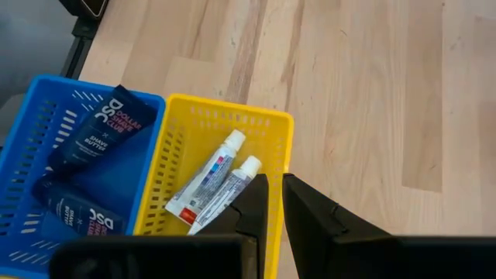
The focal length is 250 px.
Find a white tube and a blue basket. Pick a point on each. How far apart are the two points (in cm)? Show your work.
White tube: pixel (190, 200), depth ~ 23.8 cm
Blue basket: pixel (60, 99), depth ~ 22.8 cm
Gap across the image ~ 15.0 cm
Depth gap = 23.8 - 22.8 = 1.0 cm
Straight-line distance = sqrt(gap across the image**2 + depth gap**2) = sqrt(15.0**2 + 1.0**2) = 15.0 cm
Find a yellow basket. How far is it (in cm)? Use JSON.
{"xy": [202, 119], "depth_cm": 24.4}
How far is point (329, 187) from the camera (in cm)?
26.8
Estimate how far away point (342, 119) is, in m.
0.287
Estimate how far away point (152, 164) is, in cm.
20.1
